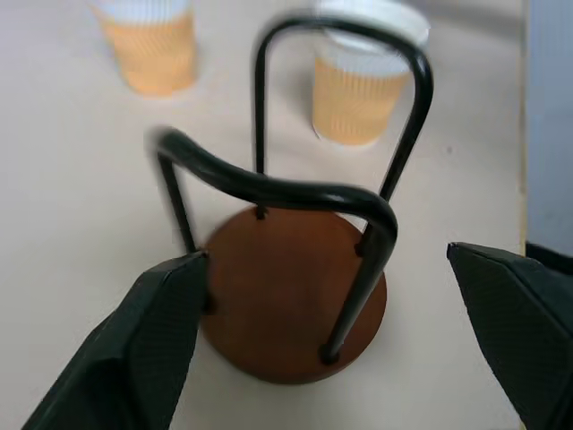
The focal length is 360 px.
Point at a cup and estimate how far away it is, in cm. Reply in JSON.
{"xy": [149, 33], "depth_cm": 24.0}
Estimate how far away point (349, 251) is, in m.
0.201
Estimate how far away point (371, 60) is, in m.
0.208
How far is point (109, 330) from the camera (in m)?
0.063
